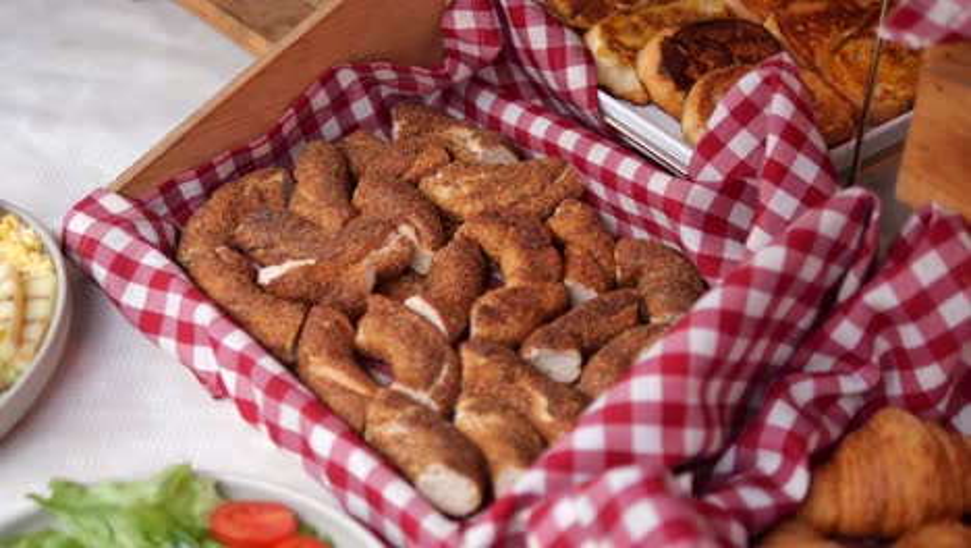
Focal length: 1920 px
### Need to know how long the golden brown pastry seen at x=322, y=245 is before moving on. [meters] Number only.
0.11

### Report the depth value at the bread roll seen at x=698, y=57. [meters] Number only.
1.20

